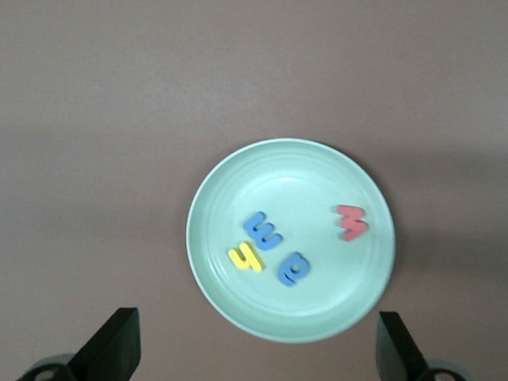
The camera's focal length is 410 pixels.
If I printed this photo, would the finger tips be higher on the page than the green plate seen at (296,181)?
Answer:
no
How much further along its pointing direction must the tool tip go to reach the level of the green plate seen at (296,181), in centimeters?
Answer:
23.2
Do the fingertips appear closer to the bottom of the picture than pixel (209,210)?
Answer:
yes
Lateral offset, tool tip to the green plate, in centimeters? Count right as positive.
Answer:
+2.1
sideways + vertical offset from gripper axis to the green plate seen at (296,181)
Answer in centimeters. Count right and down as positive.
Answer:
[+2.1, -3.9]
